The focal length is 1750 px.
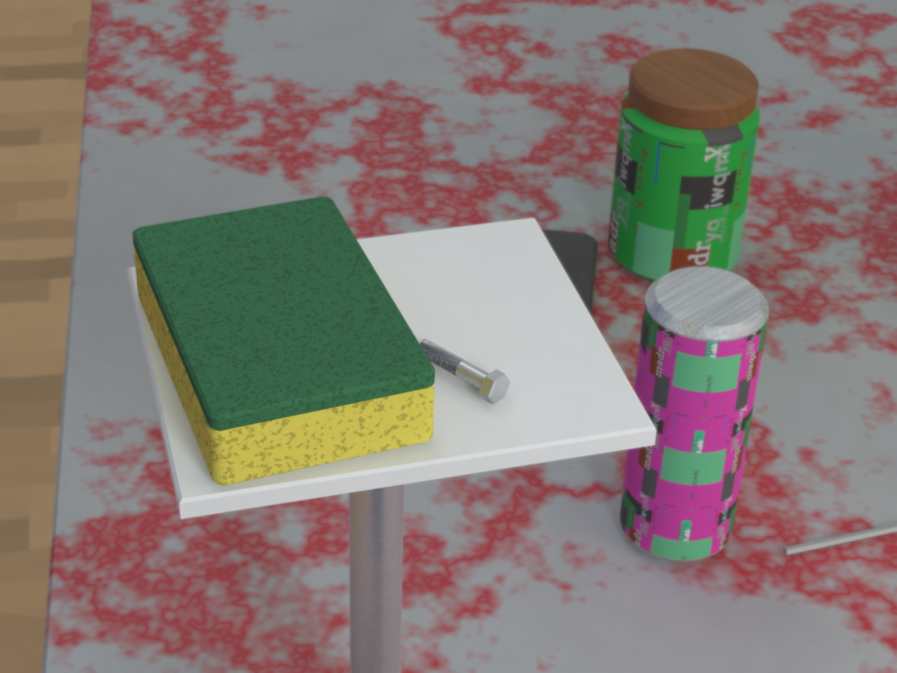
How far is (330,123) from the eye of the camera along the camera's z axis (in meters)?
1.134

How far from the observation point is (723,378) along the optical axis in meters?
0.744

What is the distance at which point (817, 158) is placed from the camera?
1.116 metres

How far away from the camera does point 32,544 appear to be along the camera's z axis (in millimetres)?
1938

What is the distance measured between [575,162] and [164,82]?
28.6 centimetres

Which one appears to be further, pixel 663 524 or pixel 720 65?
pixel 720 65

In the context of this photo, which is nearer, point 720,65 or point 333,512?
point 333,512

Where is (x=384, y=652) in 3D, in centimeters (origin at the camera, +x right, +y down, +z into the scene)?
(-2.4, 11.8, 65.3)

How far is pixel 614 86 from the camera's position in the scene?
1187 mm

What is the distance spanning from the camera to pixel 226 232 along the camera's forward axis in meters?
0.580

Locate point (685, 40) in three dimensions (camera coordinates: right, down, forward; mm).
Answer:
(168, -211, 1246)

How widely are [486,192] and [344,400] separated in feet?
1.867

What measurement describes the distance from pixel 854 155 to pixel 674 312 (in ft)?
1.399

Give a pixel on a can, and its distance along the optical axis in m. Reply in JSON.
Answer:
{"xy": [693, 410], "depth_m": 0.755}

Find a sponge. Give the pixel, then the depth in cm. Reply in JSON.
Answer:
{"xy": [281, 339], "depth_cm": 53.2}

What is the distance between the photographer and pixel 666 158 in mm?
944

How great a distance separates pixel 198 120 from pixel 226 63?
79 mm

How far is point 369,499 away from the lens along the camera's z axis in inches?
23.92

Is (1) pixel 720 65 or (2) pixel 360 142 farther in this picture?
(2) pixel 360 142
